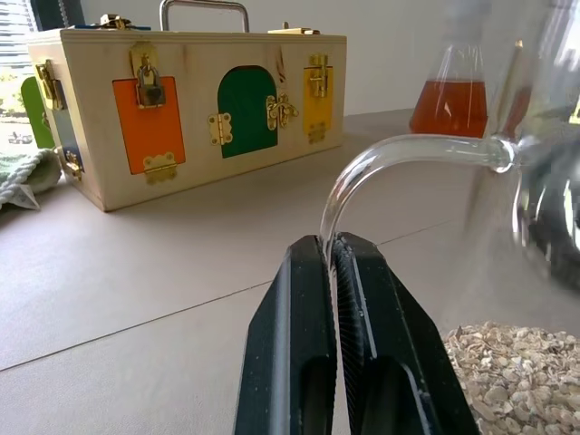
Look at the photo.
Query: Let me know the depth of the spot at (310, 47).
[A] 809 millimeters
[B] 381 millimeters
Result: B
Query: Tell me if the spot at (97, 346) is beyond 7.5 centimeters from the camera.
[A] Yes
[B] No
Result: A
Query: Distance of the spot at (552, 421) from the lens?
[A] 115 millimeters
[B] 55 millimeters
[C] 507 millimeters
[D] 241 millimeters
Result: A
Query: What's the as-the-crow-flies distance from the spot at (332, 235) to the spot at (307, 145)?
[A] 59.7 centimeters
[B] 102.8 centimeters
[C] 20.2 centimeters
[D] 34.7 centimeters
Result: D
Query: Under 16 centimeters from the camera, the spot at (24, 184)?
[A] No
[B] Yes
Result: A
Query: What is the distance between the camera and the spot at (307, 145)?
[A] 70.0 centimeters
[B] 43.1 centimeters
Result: B
